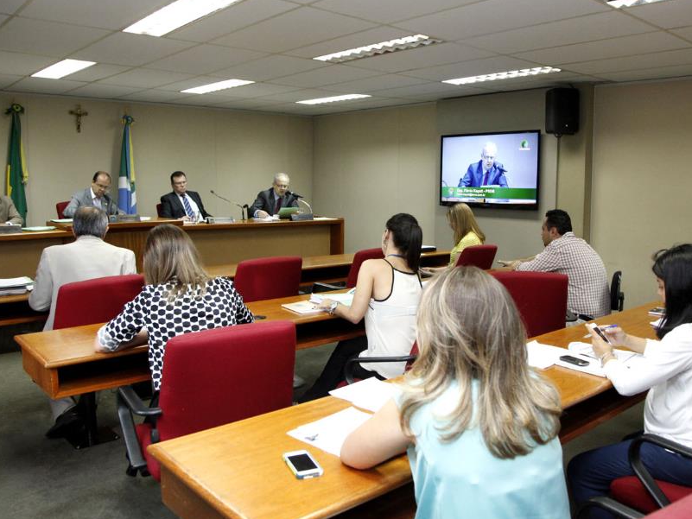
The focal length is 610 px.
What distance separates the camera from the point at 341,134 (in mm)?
10159

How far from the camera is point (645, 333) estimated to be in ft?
9.90

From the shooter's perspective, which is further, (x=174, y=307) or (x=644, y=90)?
(x=644, y=90)

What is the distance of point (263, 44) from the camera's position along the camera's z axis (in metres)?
4.98

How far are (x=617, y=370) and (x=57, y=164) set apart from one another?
8.18 m

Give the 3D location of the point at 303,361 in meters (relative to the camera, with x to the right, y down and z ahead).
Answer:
(-0.34, 0.84, 5.05)

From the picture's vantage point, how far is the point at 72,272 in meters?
3.60

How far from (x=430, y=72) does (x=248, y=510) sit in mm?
5509

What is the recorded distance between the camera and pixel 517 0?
3598mm

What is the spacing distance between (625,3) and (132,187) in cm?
702

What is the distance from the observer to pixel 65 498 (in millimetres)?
2887

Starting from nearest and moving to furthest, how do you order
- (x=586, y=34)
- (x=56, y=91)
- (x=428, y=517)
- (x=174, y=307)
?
(x=428, y=517)
(x=174, y=307)
(x=586, y=34)
(x=56, y=91)

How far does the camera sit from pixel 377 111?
9.48 metres

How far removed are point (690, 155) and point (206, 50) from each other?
4821mm

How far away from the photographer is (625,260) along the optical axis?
668 centimetres

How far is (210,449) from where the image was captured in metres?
1.66

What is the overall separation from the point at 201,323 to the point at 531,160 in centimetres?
543

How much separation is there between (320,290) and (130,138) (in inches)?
214

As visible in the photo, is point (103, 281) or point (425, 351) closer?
point (425, 351)

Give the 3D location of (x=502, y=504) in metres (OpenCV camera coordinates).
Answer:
(0.31, 0.49, 1.20)

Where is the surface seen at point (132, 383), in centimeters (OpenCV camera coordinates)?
(-98, 57, 289)

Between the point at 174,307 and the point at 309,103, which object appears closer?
the point at 174,307

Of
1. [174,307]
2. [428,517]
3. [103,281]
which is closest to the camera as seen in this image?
[428,517]
